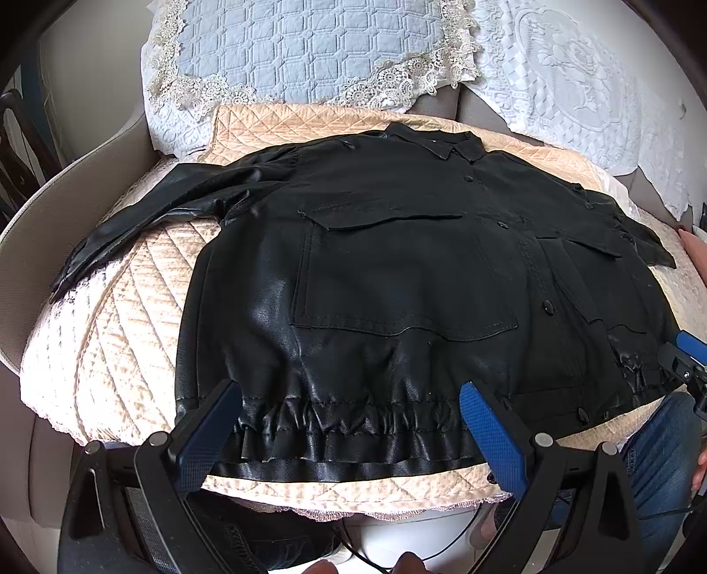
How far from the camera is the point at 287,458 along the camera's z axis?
124 mm

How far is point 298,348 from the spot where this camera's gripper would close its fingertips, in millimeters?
43

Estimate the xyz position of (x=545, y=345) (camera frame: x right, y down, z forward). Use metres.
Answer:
(0.148, 0.034, 0.165)

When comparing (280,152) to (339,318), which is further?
(280,152)

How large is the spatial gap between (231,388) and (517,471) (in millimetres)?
103

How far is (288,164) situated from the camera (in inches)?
12.44

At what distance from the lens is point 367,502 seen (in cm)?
13.0

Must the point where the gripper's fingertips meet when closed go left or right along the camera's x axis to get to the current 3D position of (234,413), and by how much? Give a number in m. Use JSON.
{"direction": "left", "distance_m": 0.046}

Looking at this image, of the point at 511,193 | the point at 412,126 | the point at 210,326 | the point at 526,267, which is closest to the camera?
the point at 210,326

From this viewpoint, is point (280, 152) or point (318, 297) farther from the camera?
point (280, 152)

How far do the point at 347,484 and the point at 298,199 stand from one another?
0.825 feet

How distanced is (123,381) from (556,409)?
0.315 meters

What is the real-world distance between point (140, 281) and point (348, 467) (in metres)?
0.242

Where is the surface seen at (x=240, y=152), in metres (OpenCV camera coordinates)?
(-0.183, -0.248, 0.376)

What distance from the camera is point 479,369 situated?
0.154 m

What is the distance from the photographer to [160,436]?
0.202ft

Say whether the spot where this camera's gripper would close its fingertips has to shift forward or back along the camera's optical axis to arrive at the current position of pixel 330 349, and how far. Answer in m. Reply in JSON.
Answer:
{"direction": "forward", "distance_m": 0.027}

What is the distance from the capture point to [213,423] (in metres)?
0.078

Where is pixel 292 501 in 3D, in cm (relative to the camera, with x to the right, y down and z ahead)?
(-3.5, 12.2, 13.0)

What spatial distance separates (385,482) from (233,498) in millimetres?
105

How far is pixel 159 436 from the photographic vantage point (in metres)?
0.061

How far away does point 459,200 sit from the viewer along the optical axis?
0.975 feet

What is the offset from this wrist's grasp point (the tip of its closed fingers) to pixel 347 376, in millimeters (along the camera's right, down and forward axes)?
(-1, 8, 18)

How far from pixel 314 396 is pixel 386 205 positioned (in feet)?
0.681

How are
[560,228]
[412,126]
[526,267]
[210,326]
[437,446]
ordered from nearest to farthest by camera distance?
[437,446] < [210,326] < [526,267] < [560,228] < [412,126]

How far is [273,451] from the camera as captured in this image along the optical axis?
124 millimetres

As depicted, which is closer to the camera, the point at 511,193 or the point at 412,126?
the point at 511,193
